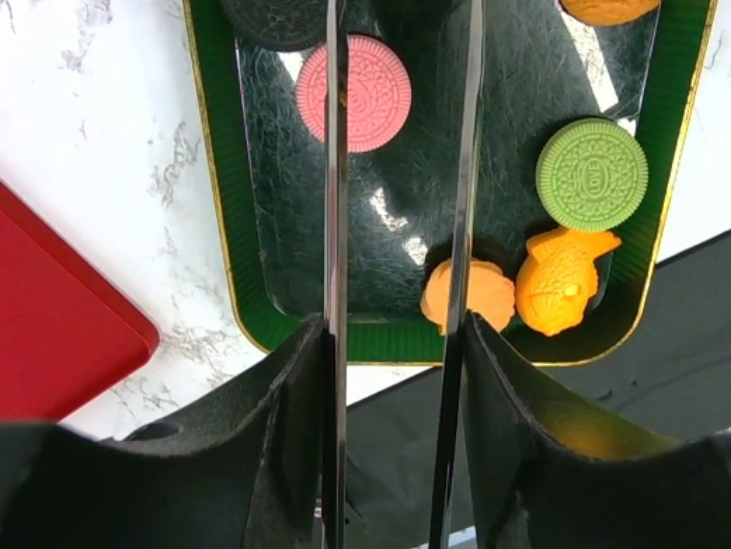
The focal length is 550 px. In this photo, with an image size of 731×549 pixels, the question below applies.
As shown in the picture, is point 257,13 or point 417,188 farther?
point 417,188

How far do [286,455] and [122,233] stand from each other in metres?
0.205

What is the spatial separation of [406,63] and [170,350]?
187mm

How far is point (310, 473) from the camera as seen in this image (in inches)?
4.28

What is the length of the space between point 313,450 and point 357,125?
0.141 m

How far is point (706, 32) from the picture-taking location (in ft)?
0.590

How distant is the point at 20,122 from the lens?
0.238 metres

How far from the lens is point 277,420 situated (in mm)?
83

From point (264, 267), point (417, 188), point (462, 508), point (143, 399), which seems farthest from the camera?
point (462, 508)

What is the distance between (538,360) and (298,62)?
0.549 feet

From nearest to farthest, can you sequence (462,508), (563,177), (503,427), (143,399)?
1. (503,427)
2. (563,177)
3. (143,399)
4. (462,508)

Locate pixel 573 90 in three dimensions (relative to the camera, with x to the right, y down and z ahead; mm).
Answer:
(83, -73, 211)

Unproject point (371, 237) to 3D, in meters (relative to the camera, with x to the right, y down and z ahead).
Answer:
(0.003, -0.017, 0.250)

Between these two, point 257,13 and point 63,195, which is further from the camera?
point 63,195

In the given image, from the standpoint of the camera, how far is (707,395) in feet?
0.916

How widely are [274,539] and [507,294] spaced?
0.586ft

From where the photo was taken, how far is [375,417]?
30.5 centimetres

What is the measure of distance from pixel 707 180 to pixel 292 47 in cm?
18.3

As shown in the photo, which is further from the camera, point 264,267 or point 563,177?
point 264,267

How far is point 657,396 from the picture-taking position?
28.1 centimetres

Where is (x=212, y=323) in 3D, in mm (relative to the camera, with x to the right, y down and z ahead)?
(-76, 24, 282)

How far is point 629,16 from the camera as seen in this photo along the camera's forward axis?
191 millimetres

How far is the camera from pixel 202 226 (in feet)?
0.841
